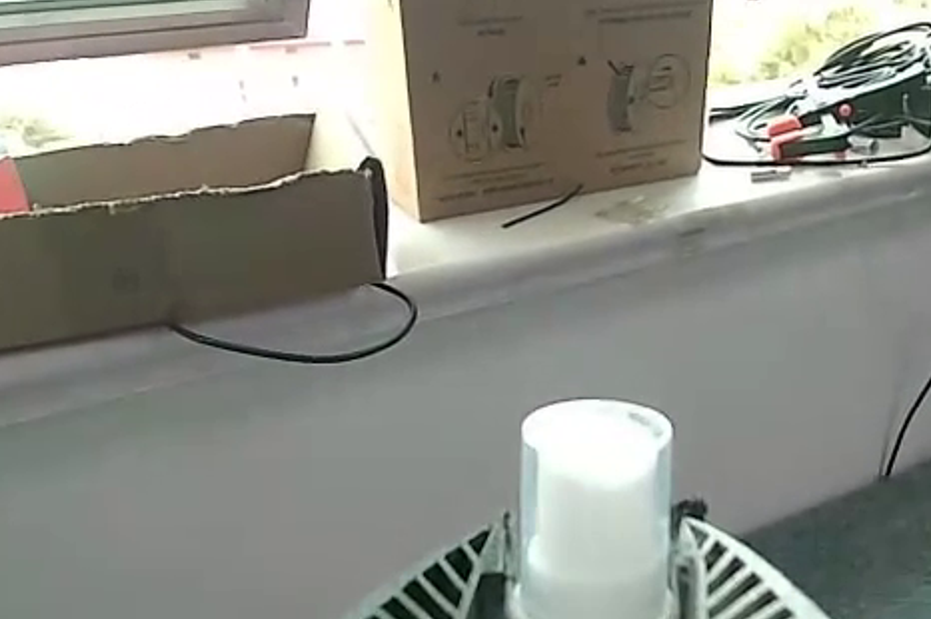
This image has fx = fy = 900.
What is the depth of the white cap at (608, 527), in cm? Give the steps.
Actual size ≈ 2.0 cm
Opposite edges: (522, 527), (668, 527)
Apparent size = 668 - 522 = 146 px
Distance from the camera = focal length × actual size / apparent size = 900 × 2.0 / 146 = 12.3 cm
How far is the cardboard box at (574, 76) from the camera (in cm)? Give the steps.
Actual size ≈ 19.1 cm
Opposite edges: (372, 76), (706, 76)
Apparent size = 706 - 372 = 334 px
Distance from the camera = focal length × actual size / apparent size = 900 × 19.1 / 334 = 51.5 cm
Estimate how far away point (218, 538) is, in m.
0.452
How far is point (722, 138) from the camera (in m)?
0.617
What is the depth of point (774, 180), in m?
0.539
